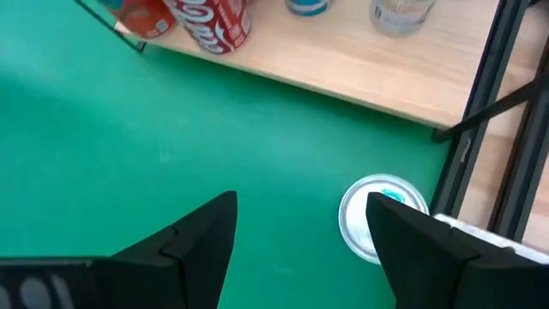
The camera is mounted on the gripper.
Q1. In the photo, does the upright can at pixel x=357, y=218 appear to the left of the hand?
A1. No.

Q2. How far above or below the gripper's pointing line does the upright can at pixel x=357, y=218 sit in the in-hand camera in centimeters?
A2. down: 3.9

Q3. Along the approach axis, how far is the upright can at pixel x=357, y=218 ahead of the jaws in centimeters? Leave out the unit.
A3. 4.9

